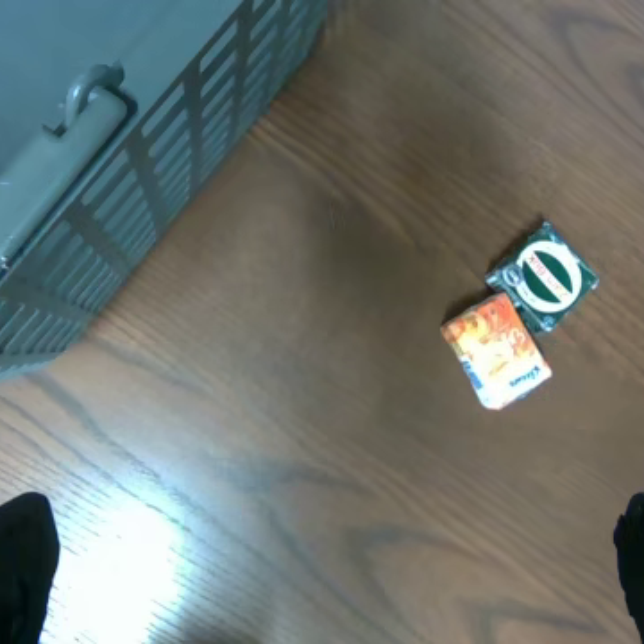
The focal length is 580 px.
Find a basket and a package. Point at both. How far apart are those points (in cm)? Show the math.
Basket: pixel (99, 204), depth ≈ 24.4 cm
Package: pixel (489, 338), depth ≈ 42.8 cm
Difference in the image plane ≈ 22.3 cm
Depth difference = 42.8 − 24.4 = 18.4 cm
Distance = √(difference in the image plane² + depth difference²) = √(22.3² + 18.4²) = 28.9 cm
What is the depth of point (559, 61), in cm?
50.2
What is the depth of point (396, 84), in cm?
47.6
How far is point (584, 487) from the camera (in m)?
0.460
